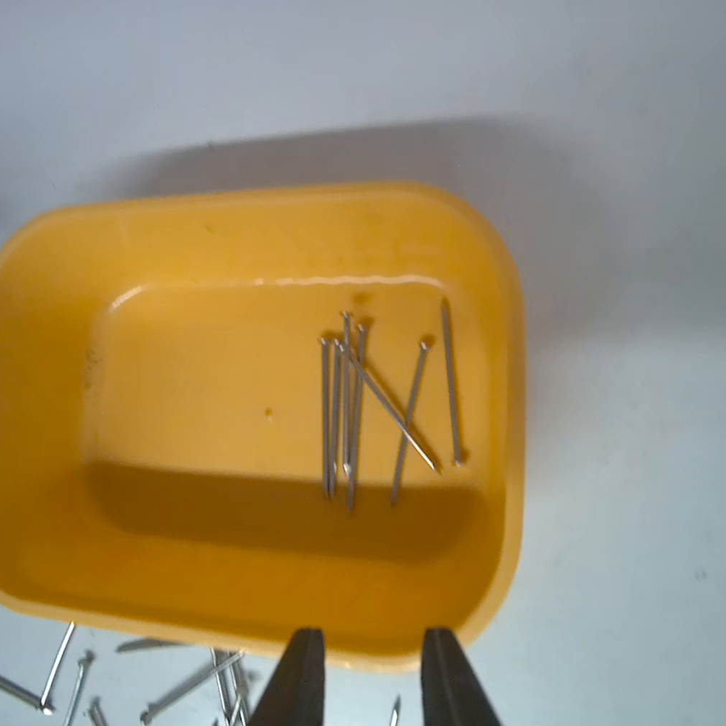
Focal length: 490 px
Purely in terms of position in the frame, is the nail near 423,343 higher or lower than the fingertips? higher
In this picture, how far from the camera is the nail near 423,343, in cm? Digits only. 23.4
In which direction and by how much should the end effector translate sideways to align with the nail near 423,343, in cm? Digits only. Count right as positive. +2.4
